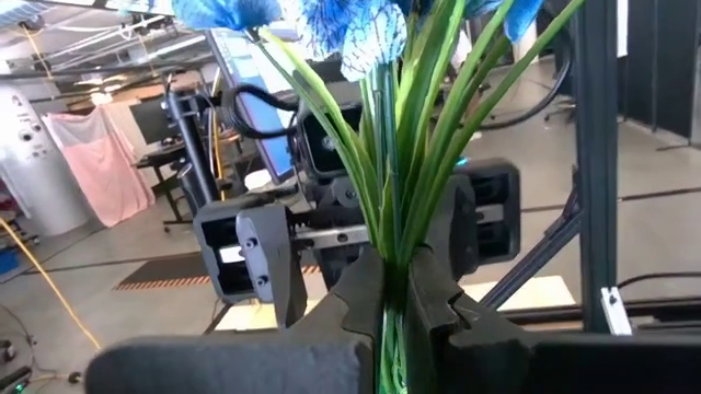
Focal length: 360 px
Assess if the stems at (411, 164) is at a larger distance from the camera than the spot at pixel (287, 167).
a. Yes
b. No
b
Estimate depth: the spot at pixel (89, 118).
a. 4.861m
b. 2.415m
a
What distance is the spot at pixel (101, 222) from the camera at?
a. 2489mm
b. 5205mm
b
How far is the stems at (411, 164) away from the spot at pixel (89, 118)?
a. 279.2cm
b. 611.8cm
b
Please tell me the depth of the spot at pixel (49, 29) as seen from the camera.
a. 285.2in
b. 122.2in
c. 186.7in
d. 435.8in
c
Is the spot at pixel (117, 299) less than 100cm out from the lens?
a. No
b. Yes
a
